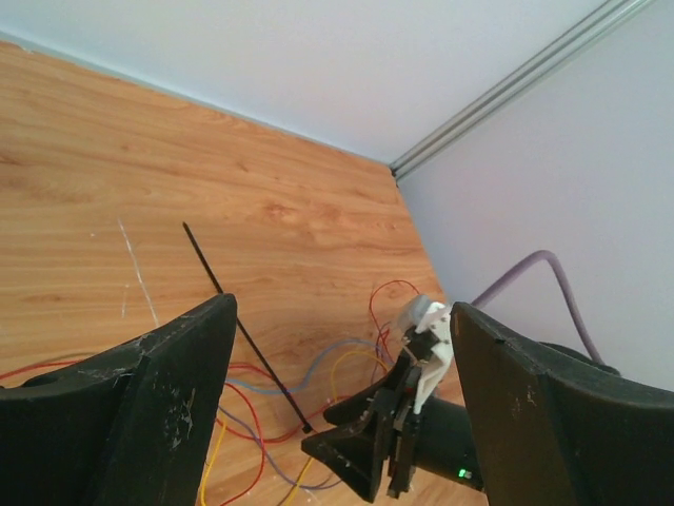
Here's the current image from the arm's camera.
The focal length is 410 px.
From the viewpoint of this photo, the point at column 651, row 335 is 25.0 inches away.
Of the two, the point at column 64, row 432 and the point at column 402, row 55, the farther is the point at column 402, row 55.
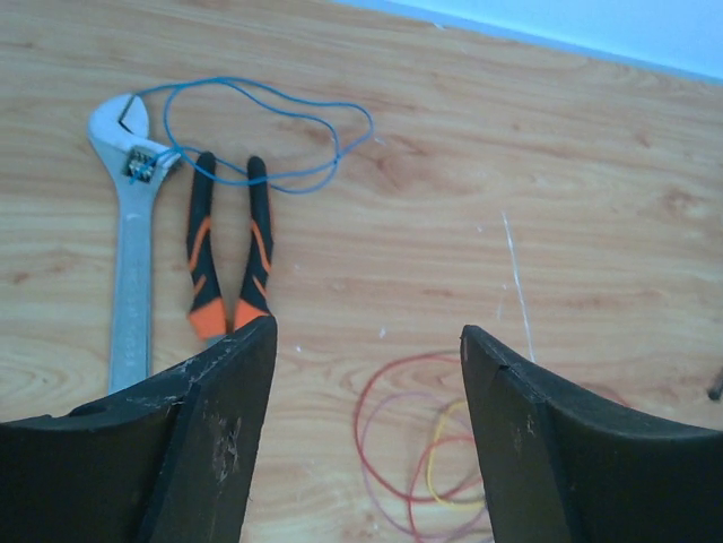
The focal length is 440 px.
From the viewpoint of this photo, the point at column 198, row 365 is 3.9 inches away.
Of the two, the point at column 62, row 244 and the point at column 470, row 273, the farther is the point at column 470, row 273.
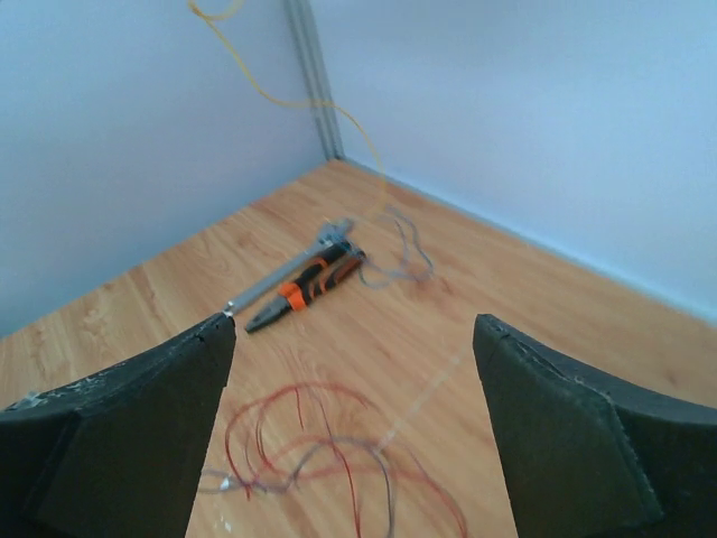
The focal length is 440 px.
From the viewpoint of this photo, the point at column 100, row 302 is 28.0 inches away.
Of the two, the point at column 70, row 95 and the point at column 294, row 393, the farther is the point at column 70, row 95.
